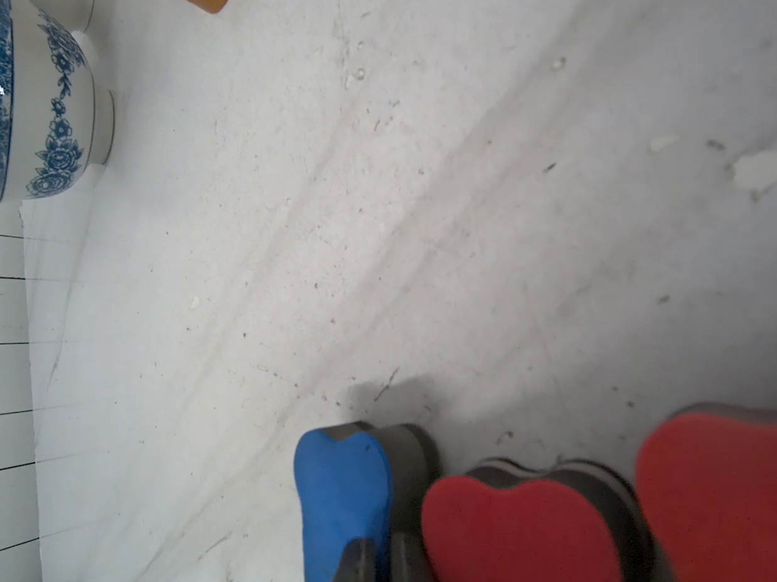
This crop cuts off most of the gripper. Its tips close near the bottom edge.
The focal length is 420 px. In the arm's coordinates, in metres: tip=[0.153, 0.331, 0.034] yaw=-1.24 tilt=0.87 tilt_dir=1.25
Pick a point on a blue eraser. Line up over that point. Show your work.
Blue eraser: at (345, 484)
Spot straight below the gripper: (436, 529)
Gap right in the image ≈ -0.006 m
Gap up in the image ≈ 0.016 m
Image right, in the arm's axes = (cos(yaw), sin(yaw)) = (cos(-1.24), sin(-1.24)) = (0.325, -0.946)
Image up, in the arm's axes = (-sin(yaw), cos(yaw)) = (0.946, 0.325)
Move = gap right × image right + gap up × image up = -0.006 × (0.325, -0.946) + 0.016 × (0.946, 0.325) = (0.013, 0.011) m
New position = tip + move = (0.153, 0.331) + (0.013, 0.011) = (0.166, 0.342) m
Length of the move = √(0.013² + 0.011²) = 0.017 m
Lined up before the move (within 0.02 m)? 0.017 < 0.02, so yes
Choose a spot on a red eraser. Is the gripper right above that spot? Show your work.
Red eraser: at (524, 549)
Spot straight below the gripper: (436, 529)
Gap right in the image ≈ 0.033 m
Gap up in the image ≈ 0.014 m (measured parallel to the ground, though from here the point appears below the landing spot)
Image right, in the arm's axes = (cos(yaw), sin(yaw)) = (cos(-1.24), sin(-1.24)) = (0.325, -0.946)
Image up, in the arm's axes = (-sin(yaw), cos(yaw)) = (0.946, 0.325)
Move = gap right × image right + gap up × image up = 0.033 × (0.325, -0.946) + 0.014 × (0.946, 0.325) = (0.024, -0.027) m
New position = tip + move = (0.153, 0.331) + (0.024, -0.027) = (0.177, 0.304) m
Length of the move = √(0.024² + (-0.027)²) = 0.036 m
Lined up (within 0.02 m)? 0.036 ≥ 0.02, so no
